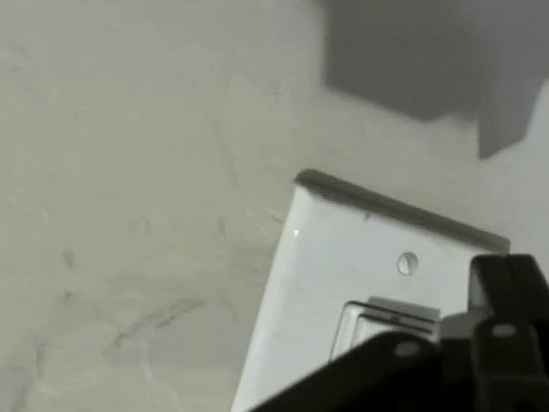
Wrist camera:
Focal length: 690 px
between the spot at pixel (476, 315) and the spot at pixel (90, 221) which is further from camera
spot at pixel (90, 221)
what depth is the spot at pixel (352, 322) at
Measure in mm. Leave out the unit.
199
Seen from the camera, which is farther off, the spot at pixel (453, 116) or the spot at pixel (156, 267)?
spot at pixel (453, 116)
